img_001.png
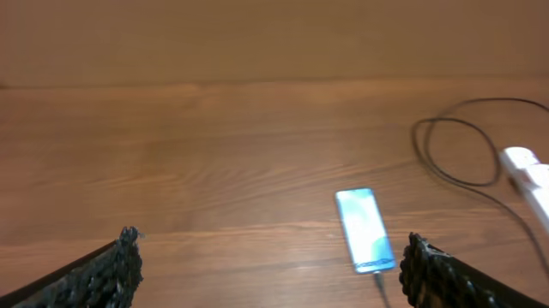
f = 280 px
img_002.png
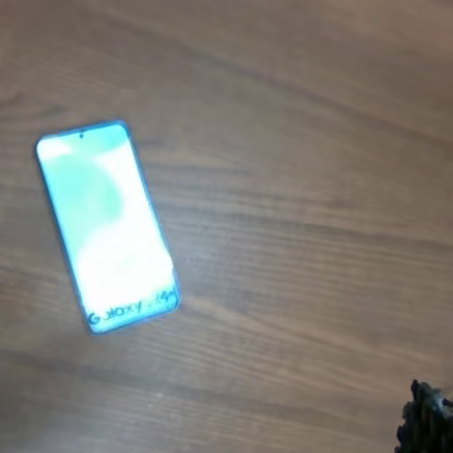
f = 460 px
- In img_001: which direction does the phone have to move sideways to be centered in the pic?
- left
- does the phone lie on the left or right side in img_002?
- left
